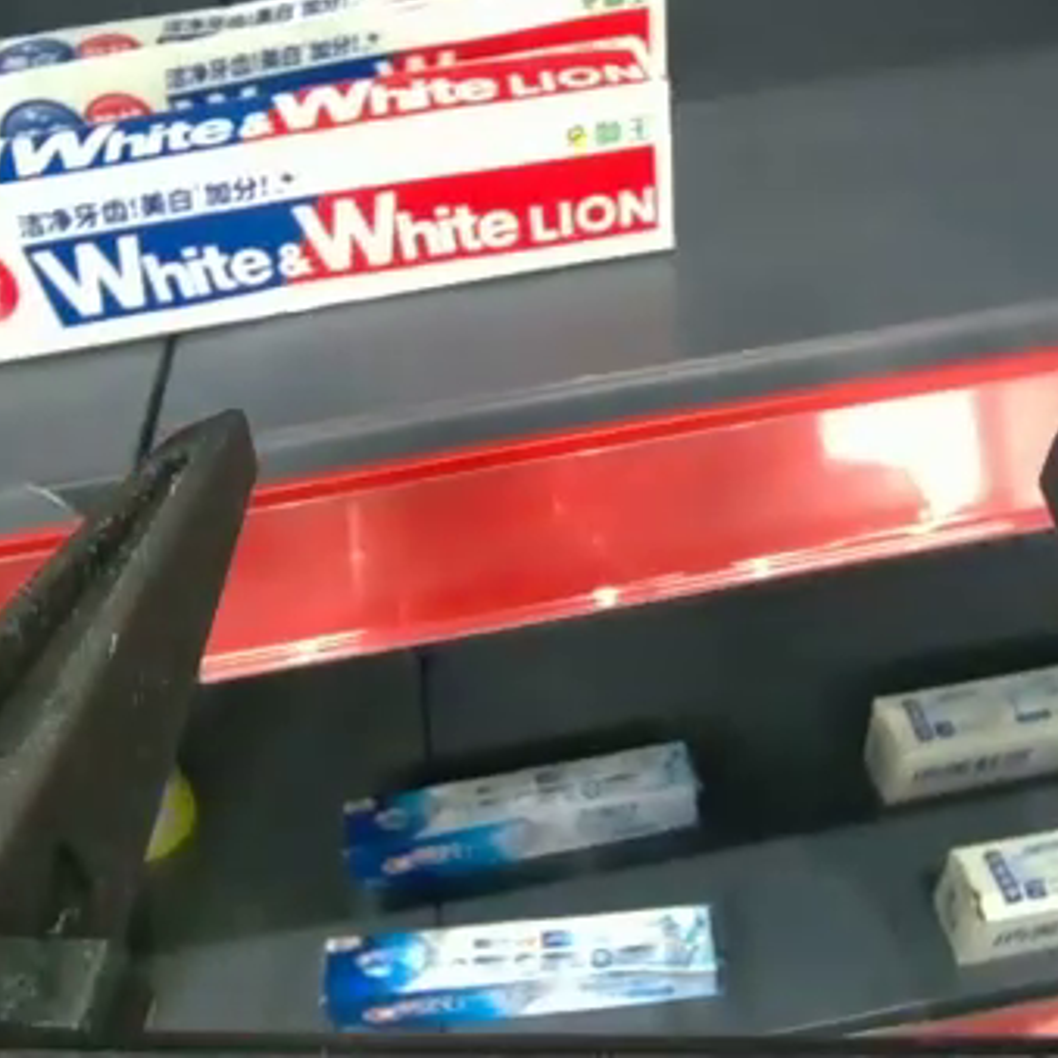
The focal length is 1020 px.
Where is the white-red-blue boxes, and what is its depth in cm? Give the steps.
Position in the image: (213, 248)
Edges: (197, 114), (230, 324)
Size in the image = √((230 - 197)² + (324 - 114)²) = 213 px
Actual size ≈ 5.0 cm
Depth = focal length × actual size / size in the image = 1020 × 5.0 / 213 = 23.9 cm
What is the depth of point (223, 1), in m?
0.417
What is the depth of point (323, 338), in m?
0.249
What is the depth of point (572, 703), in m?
0.682
